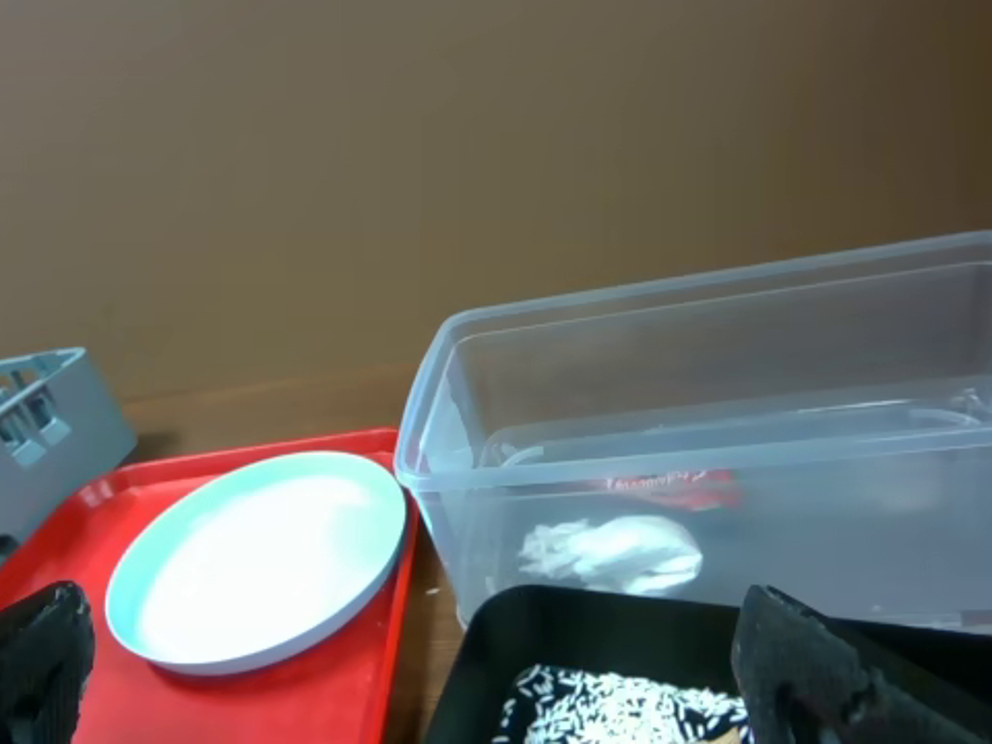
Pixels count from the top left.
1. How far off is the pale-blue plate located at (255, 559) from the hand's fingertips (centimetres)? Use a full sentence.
Measured at the fingertips, my distance to the pale-blue plate located at (255, 559) is 34.9 cm.
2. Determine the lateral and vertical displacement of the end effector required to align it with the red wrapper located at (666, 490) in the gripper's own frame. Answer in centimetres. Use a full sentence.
The sideways and vertical offset from the gripper's axis to the red wrapper located at (666, 490) is 9.6 cm right and 7.7 cm down.
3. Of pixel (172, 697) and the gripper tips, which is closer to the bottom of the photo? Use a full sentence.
Pixel (172, 697) is nearer the bottom of the photo than the gripper tips.
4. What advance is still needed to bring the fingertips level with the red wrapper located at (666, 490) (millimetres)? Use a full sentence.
The gripper's remaining advance to be level with the red wrapper located at (666, 490) is 142 mm.
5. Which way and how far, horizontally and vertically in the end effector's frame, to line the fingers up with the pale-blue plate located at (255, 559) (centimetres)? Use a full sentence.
To line the gripper up with the pale-blue plate located at (255, 559) in its own frame, it should move 10.1 cm left and 21.0 cm down.
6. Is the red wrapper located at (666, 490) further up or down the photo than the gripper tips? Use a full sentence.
In the photo, the red wrapper located at (666, 490) appears further up.
